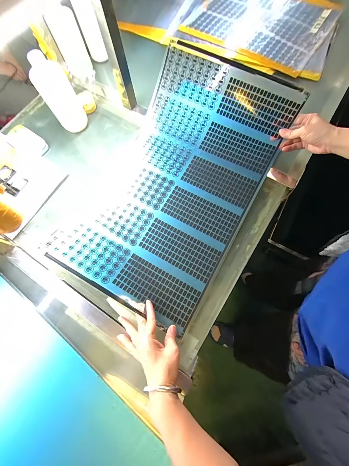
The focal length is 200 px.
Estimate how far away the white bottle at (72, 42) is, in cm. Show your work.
Endpoints: (55, 6), (91, 80)
True size: about 24.6 cm
Size in the image = sqrt((91 - 55)^2 + (80 - 6)^2) = 82 px
Distance = focal length * true size / size in the image = 200 * 24.6 / 82 = 60.0 cm
